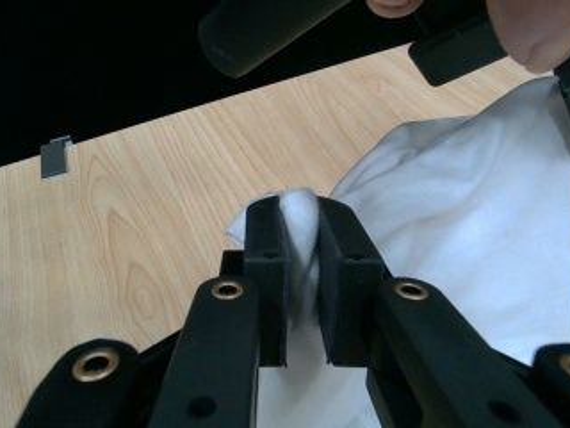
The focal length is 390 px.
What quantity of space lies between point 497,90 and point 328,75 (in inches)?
6.75

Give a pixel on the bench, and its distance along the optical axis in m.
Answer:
[129,205], 0.298 m

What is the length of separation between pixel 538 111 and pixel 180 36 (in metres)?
0.776

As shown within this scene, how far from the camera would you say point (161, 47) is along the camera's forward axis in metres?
0.768

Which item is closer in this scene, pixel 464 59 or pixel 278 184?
pixel 464 59

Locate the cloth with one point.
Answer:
(458,223)

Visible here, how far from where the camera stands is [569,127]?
0.130m

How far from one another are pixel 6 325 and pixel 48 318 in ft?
0.087

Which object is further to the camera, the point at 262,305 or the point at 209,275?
the point at 209,275

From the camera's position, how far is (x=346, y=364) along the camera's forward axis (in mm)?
83

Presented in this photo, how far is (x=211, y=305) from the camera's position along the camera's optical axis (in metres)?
0.067

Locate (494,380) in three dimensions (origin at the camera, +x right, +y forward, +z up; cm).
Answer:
(2.8, 5.3, -2.2)

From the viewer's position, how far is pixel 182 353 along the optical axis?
56 mm

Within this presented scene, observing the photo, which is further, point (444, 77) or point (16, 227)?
point (16, 227)

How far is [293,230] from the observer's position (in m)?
0.098

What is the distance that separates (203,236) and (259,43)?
177 mm

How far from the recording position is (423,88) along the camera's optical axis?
16.10 inches

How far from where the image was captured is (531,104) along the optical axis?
0.132m

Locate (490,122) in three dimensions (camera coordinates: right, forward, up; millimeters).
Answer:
(66, 130, 30)
